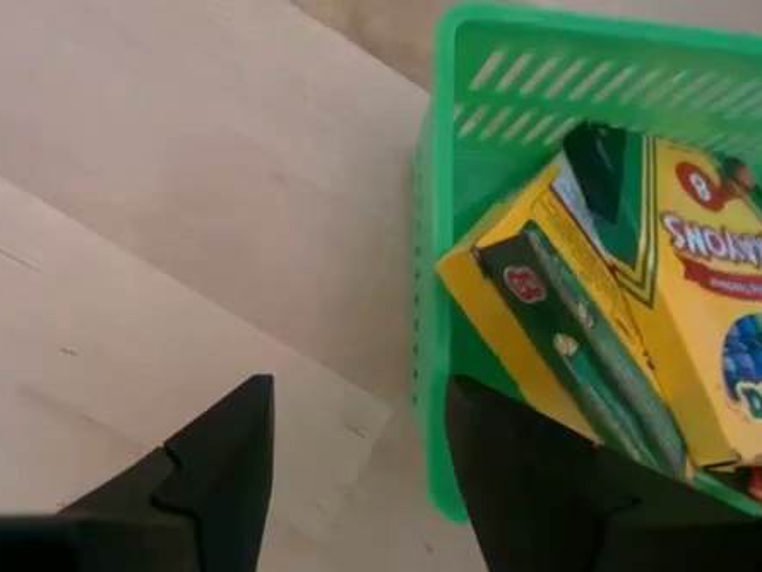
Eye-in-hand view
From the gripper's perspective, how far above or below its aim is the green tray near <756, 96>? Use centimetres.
Nudge it 5.6 cm up.
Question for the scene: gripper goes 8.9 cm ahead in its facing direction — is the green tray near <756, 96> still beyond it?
no
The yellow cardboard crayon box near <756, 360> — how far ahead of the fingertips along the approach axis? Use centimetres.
Estimated 2.8 cm.
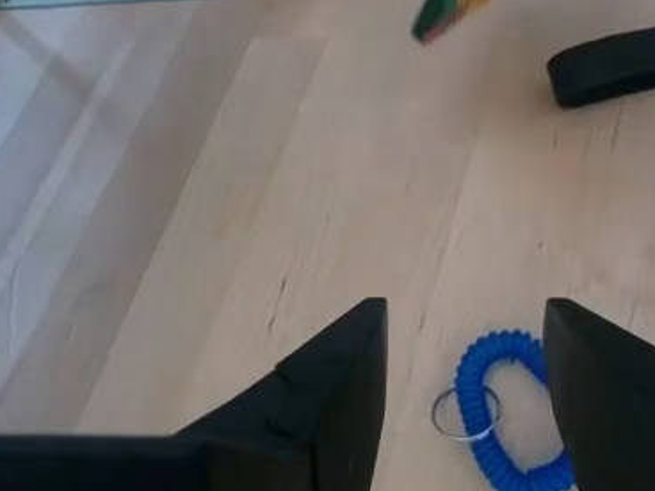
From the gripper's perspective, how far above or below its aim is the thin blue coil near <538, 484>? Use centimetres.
Nudge it 8.9 cm down.
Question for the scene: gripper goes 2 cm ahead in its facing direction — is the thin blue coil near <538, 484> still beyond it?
yes
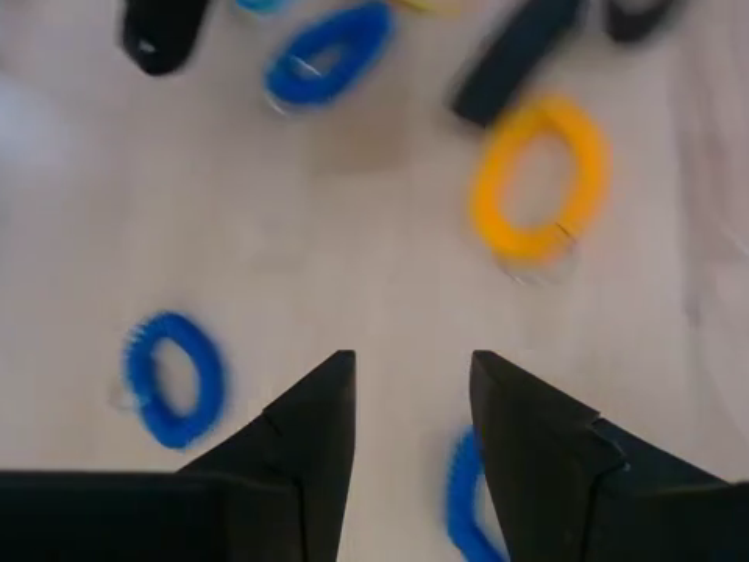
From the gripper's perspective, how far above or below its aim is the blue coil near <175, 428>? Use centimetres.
Nudge it 7.1 cm down.
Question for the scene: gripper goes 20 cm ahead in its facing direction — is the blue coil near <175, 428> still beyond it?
no
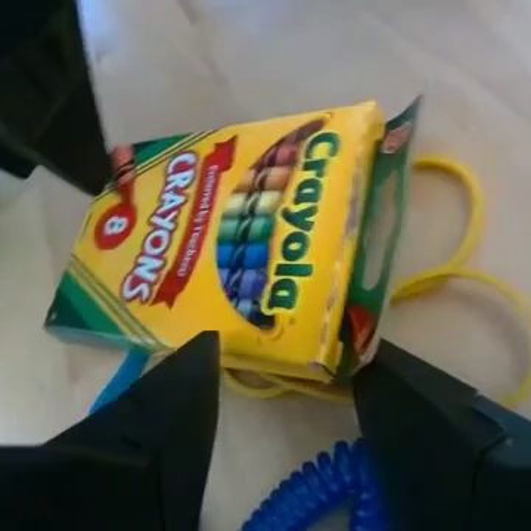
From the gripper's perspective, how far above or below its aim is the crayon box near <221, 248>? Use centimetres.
Nudge it 1.9 cm up.
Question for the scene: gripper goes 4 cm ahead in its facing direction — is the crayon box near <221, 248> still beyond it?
no
